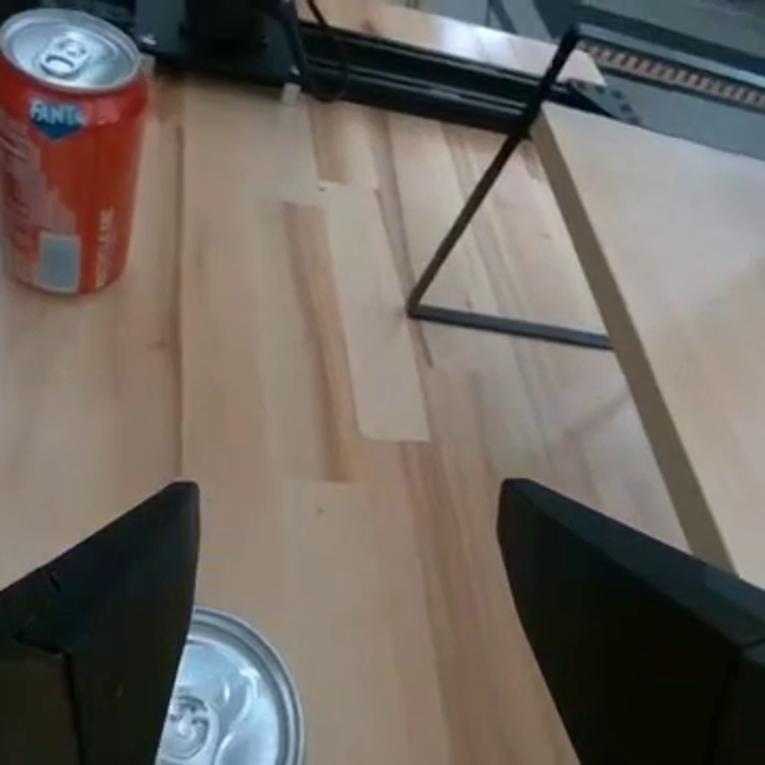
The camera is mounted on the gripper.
1. alignment move for the silver can seen at [234, 721]?
A) 1 inch to the left; 3 inches up
B) 1 inch to the right; 3 inches up
C) 1 inch to the right; 3 inches down
D) 1 inch to the left; 3 inches down
D
2. How far past the fingertips, in the pointing direction, is the silver can seen at [234, 721]? Report lengths in inches. Round it.
1 inch.
